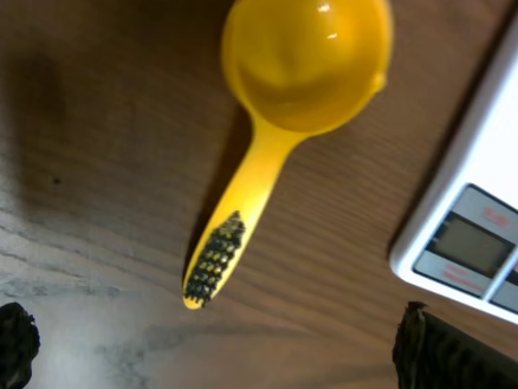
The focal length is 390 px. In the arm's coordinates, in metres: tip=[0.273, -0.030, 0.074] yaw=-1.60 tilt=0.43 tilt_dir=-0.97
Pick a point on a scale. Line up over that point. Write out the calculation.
Scale: at (494, 247)
Where the gripper would land: (153, 235)
Offset right in the picture ≈ 0.193 m
Offset up in the picture ≈ -0.020 m
Picture right, in the arm's axes = (cos(yaw), sin(yaw)) = (cos(-1.60), sin(-1.60)) = (-0.029, -1.000)
Picture up, in the arm's axes = (-sin(yaw), cos(yaw)) = (1.000, -0.029)
Move = offset right * picture right + offset up * picture up = 0.193 * (-0.029, -1.000) + (-0.020) * (1.000, -0.029) = (-0.026, -0.192) m
Target = tip + move = (0.273, -0.030) + (-0.026, -0.192) = (0.247, -0.222) m
Distance to move = sqrt((-0.026)^2 + (-0.192)^2) = 0.194 m
Lined up before moving (within 0.02 m)? 0.194 >= 0.02, so no
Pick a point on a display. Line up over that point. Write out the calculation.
Display: at (468, 245)
Where the gripper would land: (153, 235)
Offset right in the picture ≈ 0.172 m
Offset up in the picture ≈ -0.017 m
Picture right, in the arm's axes = (cos(yaw), sin(yaw)) = (cos(-1.60), sin(-1.60)) = (-0.029, -1.000)
Picture up, in the arm's axes = (-sin(yaw), cos(yaw)) = (1.000, -0.029)
Move = offset right * picture right + offset up * picture up = 0.172 * (-0.029, -1.000) + (-0.017) * (1.000, -0.029) = (-0.022, -0.172) m
Target = tip + move = (0.273, -0.030) + (-0.022, -0.172) = (0.251, -0.202) m
Distance to move = sqrt((-0.022)^2 + (-0.172)^2) = 0.173 m
Lined up before moving (within 0.02 m)? 0.173 >= 0.02, so no
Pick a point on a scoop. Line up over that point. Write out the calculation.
Scoop: at (308, 30)
Where the gripper would land: (153, 235)
Offset right in the picture ≈ 0.065 m
Offset up in the picture ≈ 0.089 m
Picture right, in the arm's axes = (cos(yaw), sin(yaw)) = (cos(-1.60), sin(-1.60)) = (-0.029, -1.000)
Picture up, in the arm's axes = (-sin(yaw), cos(yaw)) = (1.000, -0.029)
Move = offset right * picture right + offset up * picture up = 0.065 * (-0.029, -1.000) + 0.089 * (1.000, -0.029) = (0.087, -0.068) m
Target = tip + move = (0.273, -0.030) + (0.087, -0.068) = (0.360, -0.098) m
Distance to move = sqrt(0.087^2 + (-0.068)^2) = 0.110 m
Lined up before moving (within 0.02 m)? 0.110 >= 0.02, so no
